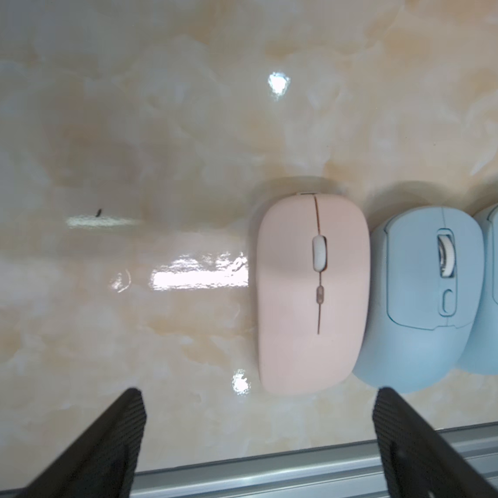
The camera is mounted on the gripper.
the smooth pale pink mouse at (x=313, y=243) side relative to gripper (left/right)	right
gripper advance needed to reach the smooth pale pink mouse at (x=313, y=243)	6 cm
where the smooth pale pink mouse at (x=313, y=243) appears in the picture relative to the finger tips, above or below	above
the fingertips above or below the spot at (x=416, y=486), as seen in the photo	above
